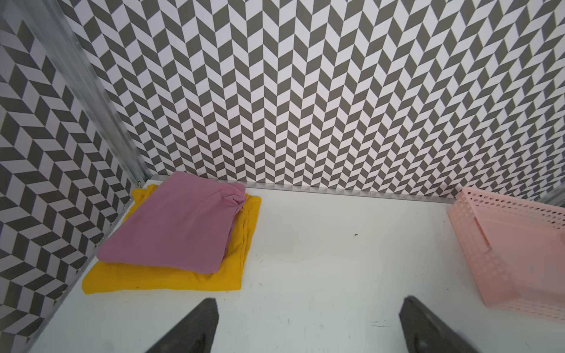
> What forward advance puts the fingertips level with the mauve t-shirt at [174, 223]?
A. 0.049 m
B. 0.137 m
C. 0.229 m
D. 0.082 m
C
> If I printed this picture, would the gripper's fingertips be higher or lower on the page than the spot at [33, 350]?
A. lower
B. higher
B
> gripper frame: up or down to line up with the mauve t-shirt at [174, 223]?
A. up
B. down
B
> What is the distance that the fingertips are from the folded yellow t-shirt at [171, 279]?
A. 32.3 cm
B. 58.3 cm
A
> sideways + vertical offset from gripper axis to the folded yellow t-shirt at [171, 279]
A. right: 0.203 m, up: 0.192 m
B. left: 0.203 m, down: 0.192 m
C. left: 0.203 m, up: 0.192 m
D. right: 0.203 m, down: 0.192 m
B
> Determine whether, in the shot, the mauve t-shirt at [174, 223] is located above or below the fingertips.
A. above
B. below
A
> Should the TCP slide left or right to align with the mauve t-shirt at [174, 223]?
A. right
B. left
B
